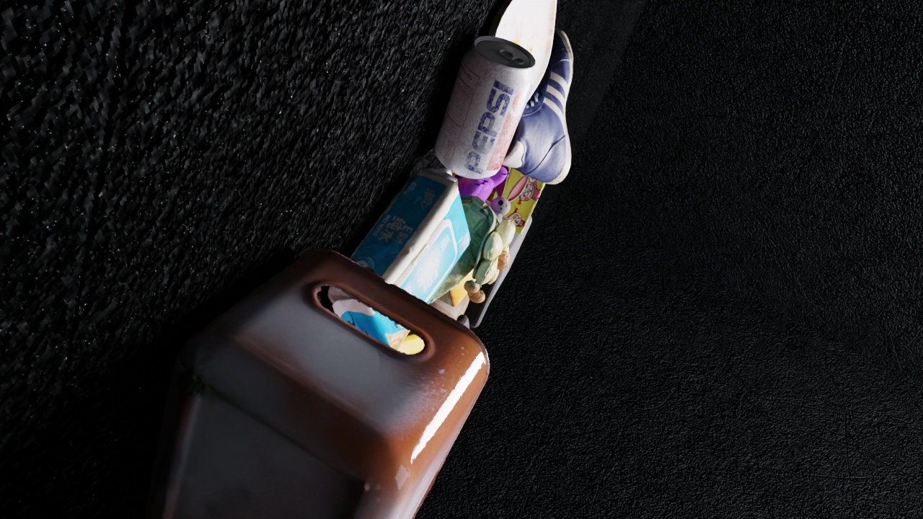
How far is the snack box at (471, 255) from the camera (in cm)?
105.7
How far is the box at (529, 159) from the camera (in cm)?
112.2
